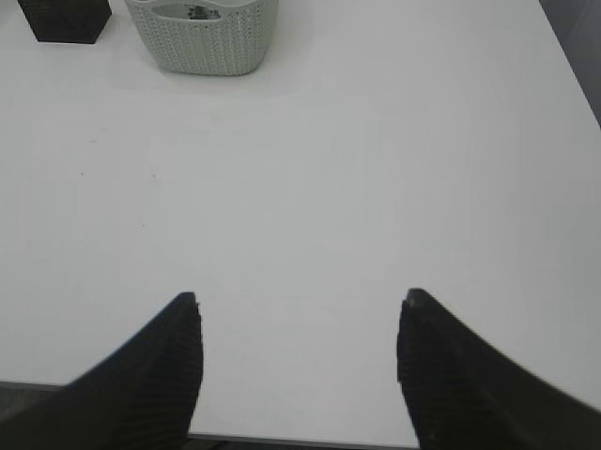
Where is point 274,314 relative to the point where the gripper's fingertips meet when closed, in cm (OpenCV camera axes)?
(-2.0, 5.7, 23.2)

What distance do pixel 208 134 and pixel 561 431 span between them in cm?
44.1

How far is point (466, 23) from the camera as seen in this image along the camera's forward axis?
23.15 inches

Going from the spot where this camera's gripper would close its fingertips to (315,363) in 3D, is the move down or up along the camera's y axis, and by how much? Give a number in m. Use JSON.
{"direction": "down", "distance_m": 0.086}

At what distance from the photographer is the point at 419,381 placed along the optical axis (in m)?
0.10

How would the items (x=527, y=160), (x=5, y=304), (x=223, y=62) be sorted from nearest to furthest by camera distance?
(x=5, y=304) < (x=527, y=160) < (x=223, y=62)

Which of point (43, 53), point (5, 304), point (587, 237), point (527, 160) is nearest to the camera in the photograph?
point (5, 304)

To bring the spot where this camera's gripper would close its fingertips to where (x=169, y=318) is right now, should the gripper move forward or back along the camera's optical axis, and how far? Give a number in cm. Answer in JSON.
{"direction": "back", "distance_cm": 2.3}

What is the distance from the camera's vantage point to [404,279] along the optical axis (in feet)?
1.22

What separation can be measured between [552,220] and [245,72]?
1.142 ft

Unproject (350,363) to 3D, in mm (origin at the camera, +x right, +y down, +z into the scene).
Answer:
(34, 112, 331)

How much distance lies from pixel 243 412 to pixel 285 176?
0.21 meters

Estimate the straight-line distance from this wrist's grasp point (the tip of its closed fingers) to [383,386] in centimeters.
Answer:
23.1

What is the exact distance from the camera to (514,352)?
0.34 m

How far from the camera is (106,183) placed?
42.9 cm

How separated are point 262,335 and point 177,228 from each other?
0.12 meters

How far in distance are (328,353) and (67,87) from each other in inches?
16.02

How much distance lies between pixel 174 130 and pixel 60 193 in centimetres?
12.1

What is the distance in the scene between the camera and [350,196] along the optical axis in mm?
422

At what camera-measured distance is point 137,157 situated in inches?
17.69

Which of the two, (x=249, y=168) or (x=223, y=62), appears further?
(x=223, y=62)

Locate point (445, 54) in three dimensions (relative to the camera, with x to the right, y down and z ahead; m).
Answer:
(0.170, -0.182, 0.550)

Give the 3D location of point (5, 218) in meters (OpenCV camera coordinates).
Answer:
(-0.259, 0.010, 0.405)

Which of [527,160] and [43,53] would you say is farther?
[43,53]

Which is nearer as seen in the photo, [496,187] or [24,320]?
[24,320]

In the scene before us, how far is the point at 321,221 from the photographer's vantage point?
0.41m

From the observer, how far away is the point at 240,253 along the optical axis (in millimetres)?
385
